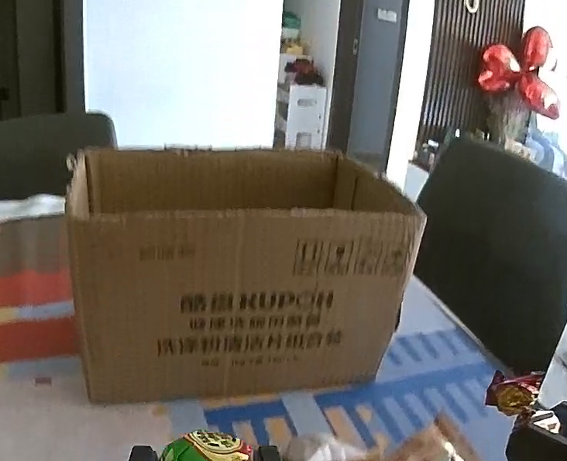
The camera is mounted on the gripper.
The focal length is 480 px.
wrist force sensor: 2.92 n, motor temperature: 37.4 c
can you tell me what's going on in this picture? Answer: an open-topped brown box with dark printing sits on a colourful patterned surface, with dark chairs around it and shiny red balloons in the background.
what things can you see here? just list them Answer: cardboard box, table, dark chairs, red balloons, shiny wrappers
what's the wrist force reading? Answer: 2.92 n
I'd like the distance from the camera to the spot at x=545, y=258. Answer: Around 709 mm.
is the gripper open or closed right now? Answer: it looks open
